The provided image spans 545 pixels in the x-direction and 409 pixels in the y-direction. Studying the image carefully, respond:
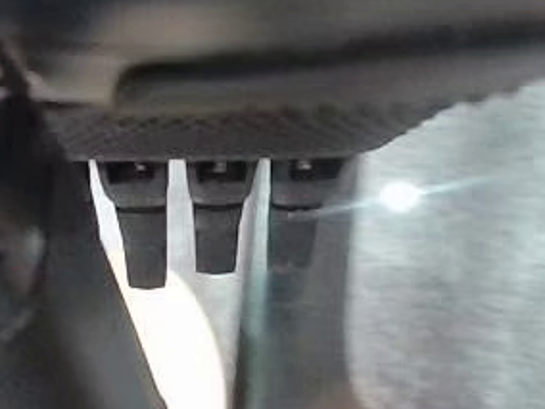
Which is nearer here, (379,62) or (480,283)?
(379,62)

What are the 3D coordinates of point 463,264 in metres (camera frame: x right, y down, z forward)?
(0.077, 0.026, 0.256)

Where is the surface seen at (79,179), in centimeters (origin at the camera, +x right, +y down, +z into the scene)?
(-2.1, -0.3, 6.3)

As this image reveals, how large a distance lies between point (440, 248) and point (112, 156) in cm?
20.9

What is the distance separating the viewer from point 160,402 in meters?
0.076

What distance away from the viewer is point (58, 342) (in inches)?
2.05

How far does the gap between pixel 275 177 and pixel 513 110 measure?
0.478 ft

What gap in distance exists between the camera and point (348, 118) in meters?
0.069

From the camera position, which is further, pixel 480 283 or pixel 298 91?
pixel 480 283

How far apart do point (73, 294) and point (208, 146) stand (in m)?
0.028

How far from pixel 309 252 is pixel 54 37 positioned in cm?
10.4

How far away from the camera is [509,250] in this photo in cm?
24.9

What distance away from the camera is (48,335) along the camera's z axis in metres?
0.051

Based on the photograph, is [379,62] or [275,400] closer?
[379,62]

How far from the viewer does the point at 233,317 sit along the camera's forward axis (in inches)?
12.38

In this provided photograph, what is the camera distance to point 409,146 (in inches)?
10.42

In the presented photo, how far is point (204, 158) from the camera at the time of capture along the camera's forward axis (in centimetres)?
7.8

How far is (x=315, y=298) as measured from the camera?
0.292m

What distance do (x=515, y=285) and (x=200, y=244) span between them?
0.490 ft

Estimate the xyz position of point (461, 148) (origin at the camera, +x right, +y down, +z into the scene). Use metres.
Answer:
(0.072, -0.020, 0.254)

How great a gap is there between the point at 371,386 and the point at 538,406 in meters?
0.067
